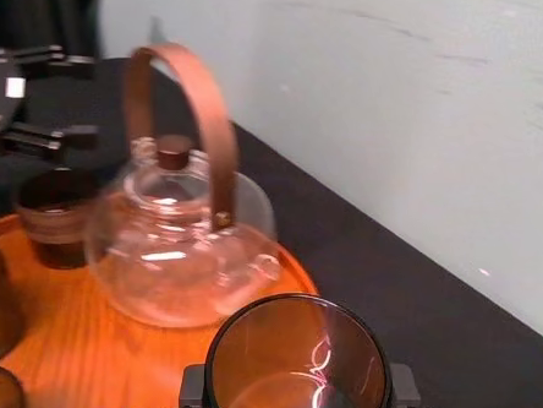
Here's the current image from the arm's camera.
Does the surface at 43,184 or the surface at 7,126 sit farther from the camera?
=> surface at 43,184
How far apart, point to point, are the surface at 533,166 and the surface at 43,184? Answer in millimeters. Leave out the unit.
=> 385
Let me know whether the surface at 306,248 is farther from the camera than 900 millimetres. True or false?
=> false
What distance is the surface at 328,381 from the camera at? Answer in millimeters. Leave out the unit.
=> 202
Distance of the surface at 533,166 from camera < 260 millimetres? True or false?
=> false
Say which is nearer to the lens: the surface at 37,1 or the surface at 531,223.
=> surface at 531,223
Please compute the straight-line distance between the surface at 328,381 and the surface at 531,223. Answer in millimeters. Leave out the unit.
=> 231
Based on this photo, what's the distance between the surface at 7,126 and the surface at 306,248? Answer in millimeters. Leave out the unit.
=> 256
